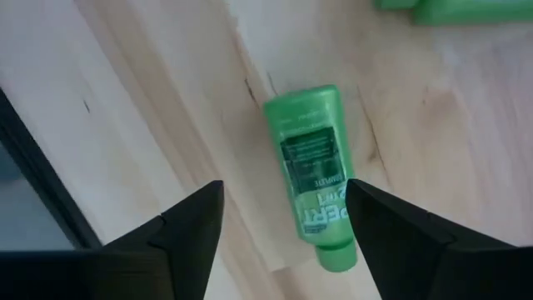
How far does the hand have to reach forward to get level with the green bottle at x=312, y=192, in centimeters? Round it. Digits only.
2
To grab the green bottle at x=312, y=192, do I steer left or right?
right
